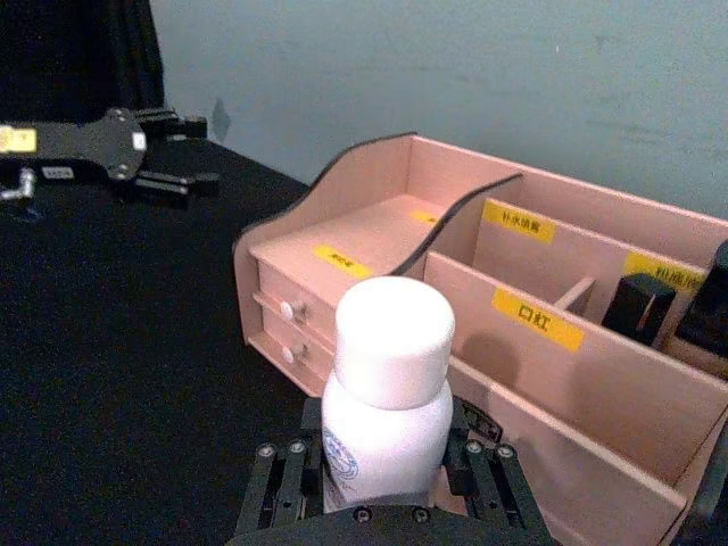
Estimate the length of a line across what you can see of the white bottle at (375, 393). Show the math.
Real size ≈ 3.9 cm
Edge pixels: (323, 393), (451, 395)
Apparent size = √((451 - 323)² + (395 - 393)²) = 128 px
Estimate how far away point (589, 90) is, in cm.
35.7
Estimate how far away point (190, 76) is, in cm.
81.4
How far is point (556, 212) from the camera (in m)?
0.321
